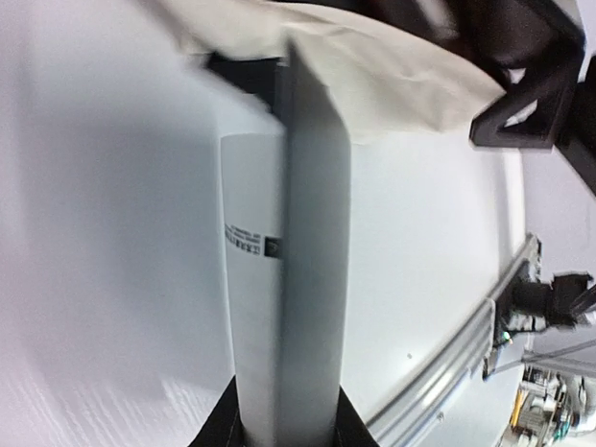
How far do you reckon point (10, 138) is from the cream student bag located at (372, 72)? Use a full sentence. -> The segment joining point (10, 138) and the cream student bag located at (372, 72) has a length of 181 millimetres.
Please report the distance between the lens and the cream student bag located at (372, 72). Use a full sentence. -> From where the picture was taken, the cream student bag located at (372, 72) is about 161 millimetres away.
From the viewpoint of this shot, is point (214, 56) under 300 millimetres away? (yes/no) -> yes
what is distance of point (348, 338) to the camera
Use a full sentence. -> From where the picture was taken, point (348, 338) is about 229 millimetres away.
How far into the scene is point (505, 101), counting from the camera? Use a full sentence. -> From where the picture was taken, point (505, 101) is about 121 millimetres away.
If you measured from the camera, would point (191, 78) or point (407, 347) be closer? Use a full sentence. -> Of point (191, 78) and point (407, 347), the camera is closer to point (191, 78).
